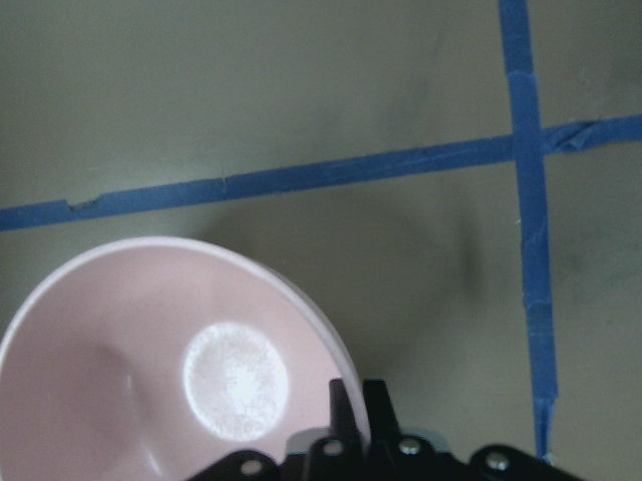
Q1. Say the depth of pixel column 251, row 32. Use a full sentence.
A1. The distance from the camera to pixel column 251, row 32 is 0.181m.

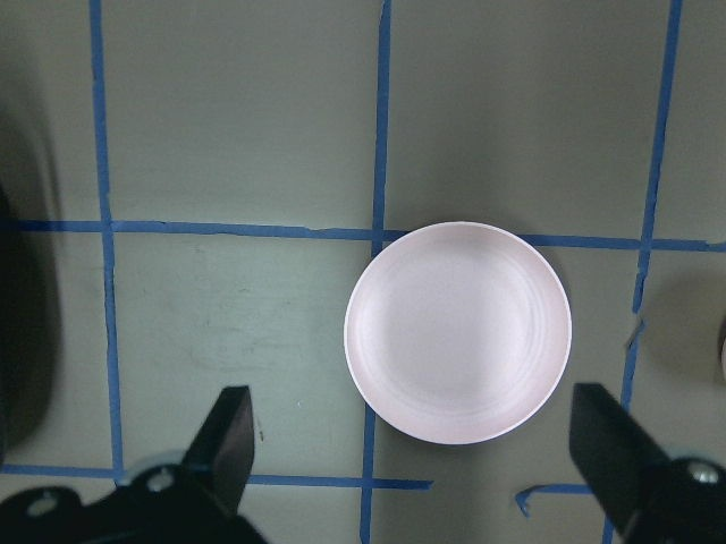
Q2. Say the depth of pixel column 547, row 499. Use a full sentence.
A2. The distance from the camera to pixel column 547, row 499 is 0.516m.

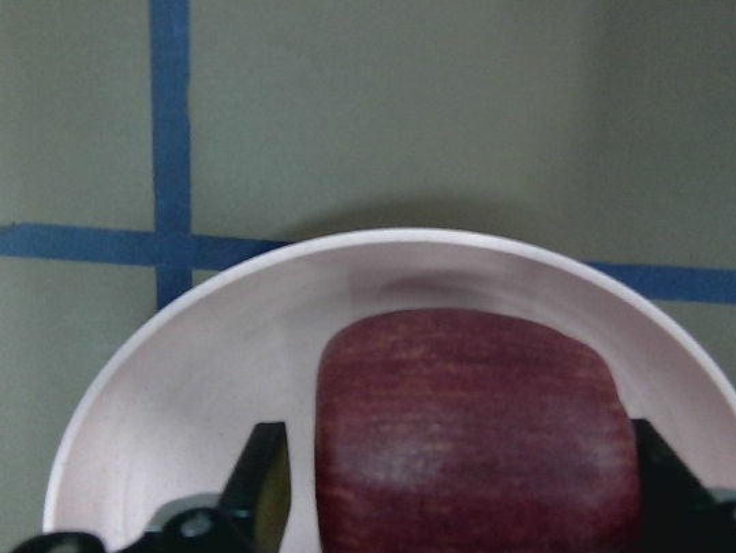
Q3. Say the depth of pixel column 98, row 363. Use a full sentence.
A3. The distance from the camera to pixel column 98, row 363 is 0.191m.

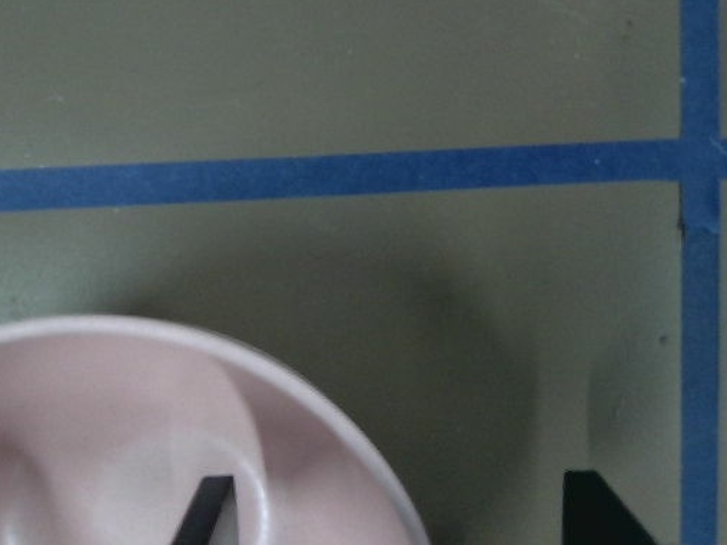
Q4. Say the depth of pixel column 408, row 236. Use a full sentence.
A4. The distance from the camera to pixel column 408, row 236 is 0.166m.

